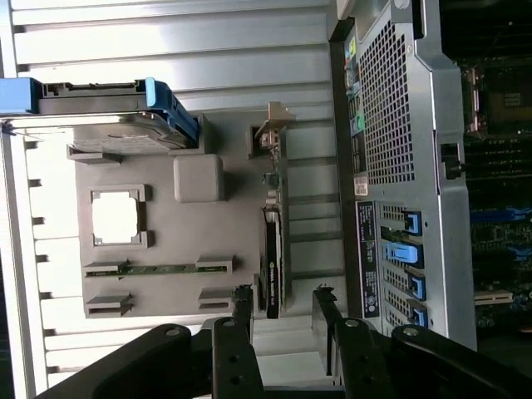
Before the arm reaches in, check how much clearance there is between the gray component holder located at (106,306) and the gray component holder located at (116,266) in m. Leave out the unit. 0.02
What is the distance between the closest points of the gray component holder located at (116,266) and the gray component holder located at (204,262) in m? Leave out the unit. 0.07
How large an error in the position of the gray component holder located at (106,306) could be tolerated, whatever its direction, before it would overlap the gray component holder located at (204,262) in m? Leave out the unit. 0.08
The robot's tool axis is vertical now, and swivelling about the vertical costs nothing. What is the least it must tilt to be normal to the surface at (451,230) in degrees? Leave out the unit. 1
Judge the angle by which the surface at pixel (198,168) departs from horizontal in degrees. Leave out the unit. 0
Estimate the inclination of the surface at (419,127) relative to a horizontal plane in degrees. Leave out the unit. 89
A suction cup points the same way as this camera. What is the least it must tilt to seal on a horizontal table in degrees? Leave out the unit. 1
